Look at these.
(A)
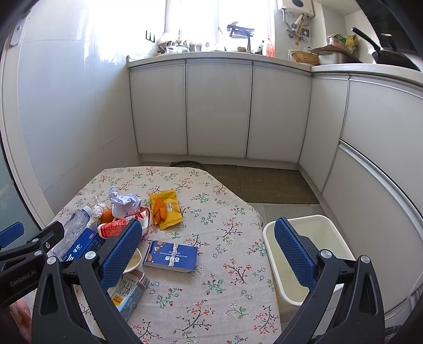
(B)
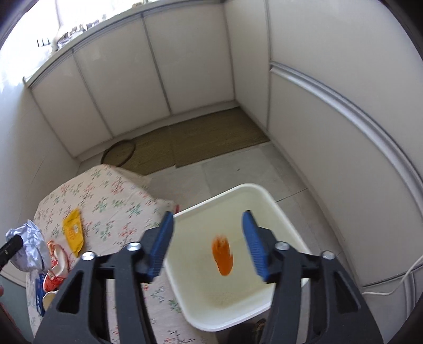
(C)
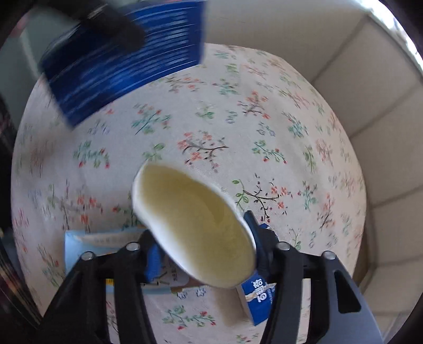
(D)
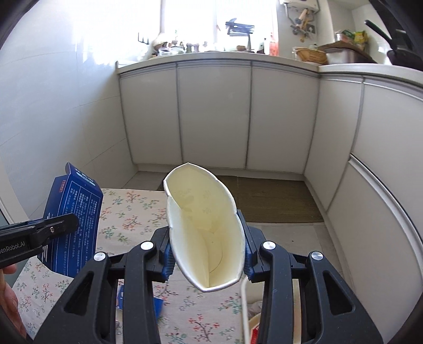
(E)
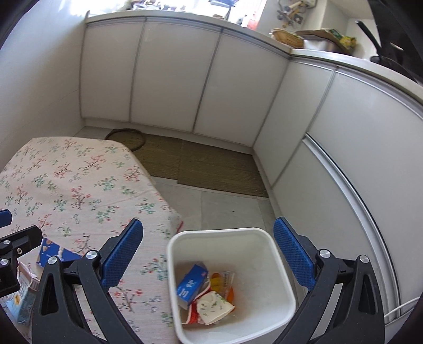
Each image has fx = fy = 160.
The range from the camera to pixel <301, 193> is 54 centimeters.
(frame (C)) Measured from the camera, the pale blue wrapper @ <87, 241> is 10 centimeters away.
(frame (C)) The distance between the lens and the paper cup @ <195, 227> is 8 centimeters.
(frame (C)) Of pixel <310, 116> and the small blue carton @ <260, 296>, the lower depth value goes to the small blue carton @ <260, 296>.
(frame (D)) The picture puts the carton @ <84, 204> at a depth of 14 centimeters.
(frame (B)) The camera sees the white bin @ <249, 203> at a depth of 34 centimeters.
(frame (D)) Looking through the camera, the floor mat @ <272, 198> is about 89 centimeters away.
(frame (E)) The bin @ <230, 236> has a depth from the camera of 32 centimeters.
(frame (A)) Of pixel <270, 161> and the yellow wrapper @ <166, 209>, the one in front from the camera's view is the yellow wrapper @ <166, 209>.
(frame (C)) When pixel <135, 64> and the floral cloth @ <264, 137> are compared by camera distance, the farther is the floral cloth @ <264, 137>.
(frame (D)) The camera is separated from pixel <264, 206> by 84 centimeters.
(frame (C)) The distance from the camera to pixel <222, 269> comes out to 8 centimeters.
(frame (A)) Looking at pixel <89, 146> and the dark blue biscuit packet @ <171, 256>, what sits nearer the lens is the dark blue biscuit packet @ <171, 256>.
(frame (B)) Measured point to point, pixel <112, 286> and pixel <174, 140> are 79 centimeters apart.
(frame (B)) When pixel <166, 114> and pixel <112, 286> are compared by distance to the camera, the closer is pixel <112, 286>.
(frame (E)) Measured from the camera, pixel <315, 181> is 48 centimeters away.
